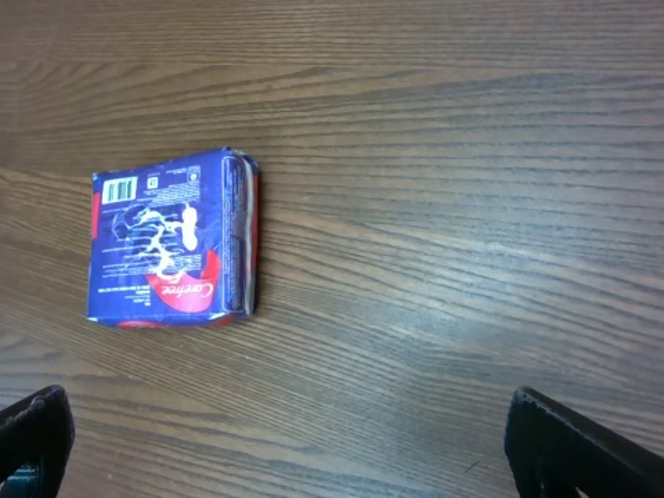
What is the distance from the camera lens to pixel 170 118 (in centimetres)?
39.7

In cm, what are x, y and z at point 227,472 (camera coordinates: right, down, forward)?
(-7.9, 16.7, 32.9)

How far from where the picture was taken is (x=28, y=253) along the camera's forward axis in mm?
419

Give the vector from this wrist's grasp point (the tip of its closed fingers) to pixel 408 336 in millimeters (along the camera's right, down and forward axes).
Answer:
(61, 25, 216)

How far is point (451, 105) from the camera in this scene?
32.9cm

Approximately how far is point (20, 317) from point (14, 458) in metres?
0.425

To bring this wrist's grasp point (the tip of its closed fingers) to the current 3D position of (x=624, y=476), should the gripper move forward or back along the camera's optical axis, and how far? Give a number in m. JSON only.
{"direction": "back", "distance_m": 0.027}

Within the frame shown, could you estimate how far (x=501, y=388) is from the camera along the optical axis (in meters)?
0.292

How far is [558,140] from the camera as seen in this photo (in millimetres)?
307

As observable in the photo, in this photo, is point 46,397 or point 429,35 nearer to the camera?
point 46,397

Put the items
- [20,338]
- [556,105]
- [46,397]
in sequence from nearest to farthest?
[46,397] → [556,105] → [20,338]

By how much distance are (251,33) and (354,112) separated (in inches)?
5.04

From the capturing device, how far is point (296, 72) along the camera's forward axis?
368mm

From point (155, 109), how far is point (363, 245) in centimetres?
23.7

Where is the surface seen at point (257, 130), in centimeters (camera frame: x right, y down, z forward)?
(-6.2, -9.8, 36.9)

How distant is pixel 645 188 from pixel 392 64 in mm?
186

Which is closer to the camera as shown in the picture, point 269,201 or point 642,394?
point 642,394

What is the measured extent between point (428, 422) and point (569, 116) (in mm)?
219

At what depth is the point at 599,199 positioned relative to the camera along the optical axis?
29.5cm

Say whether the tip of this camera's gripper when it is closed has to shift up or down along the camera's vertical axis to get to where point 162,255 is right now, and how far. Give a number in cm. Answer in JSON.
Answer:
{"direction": "up", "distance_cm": 3.0}

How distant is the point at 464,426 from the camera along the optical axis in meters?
0.293

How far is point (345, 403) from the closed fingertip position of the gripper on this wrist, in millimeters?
233

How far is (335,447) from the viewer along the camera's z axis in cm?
31.2

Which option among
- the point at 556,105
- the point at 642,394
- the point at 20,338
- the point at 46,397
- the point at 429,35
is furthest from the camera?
the point at 20,338

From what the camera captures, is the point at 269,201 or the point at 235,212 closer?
the point at 235,212

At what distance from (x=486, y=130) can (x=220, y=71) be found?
0.229 meters

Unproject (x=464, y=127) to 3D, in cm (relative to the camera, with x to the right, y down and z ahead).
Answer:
(9.1, -8.5, 32.4)
